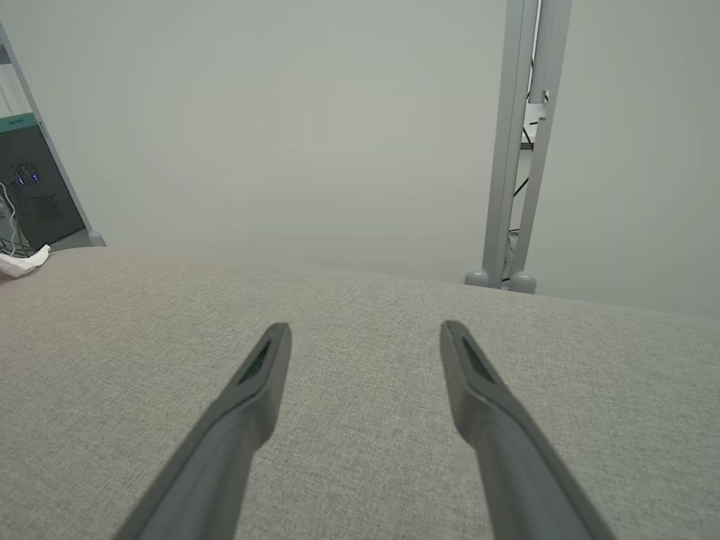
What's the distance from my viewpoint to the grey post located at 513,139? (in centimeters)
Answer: The camera is 52.6 centimeters from the grey post located at 513,139.
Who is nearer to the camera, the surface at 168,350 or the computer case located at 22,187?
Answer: That would be the surface at 168,350.
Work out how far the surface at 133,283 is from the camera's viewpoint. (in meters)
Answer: Its depth is about 0.387 meters.
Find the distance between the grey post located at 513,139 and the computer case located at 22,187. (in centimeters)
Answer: About 182.6 centimeters.
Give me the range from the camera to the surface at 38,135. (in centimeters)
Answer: It's about 150.3 centimeters away.
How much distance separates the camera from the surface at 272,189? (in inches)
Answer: The depth is 27.8 inches.
